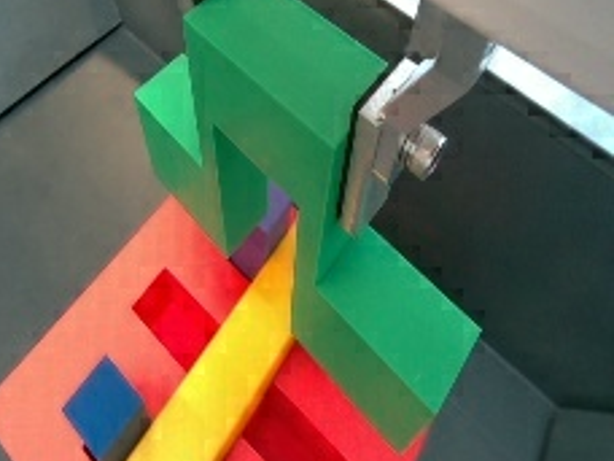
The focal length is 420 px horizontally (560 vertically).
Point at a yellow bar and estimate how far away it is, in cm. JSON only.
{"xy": [195, 432], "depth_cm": 24.0}
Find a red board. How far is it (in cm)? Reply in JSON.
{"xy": [25, 416], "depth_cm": 26.2}
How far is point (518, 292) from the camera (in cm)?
32.4
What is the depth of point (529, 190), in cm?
28.2
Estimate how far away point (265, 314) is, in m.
0.274
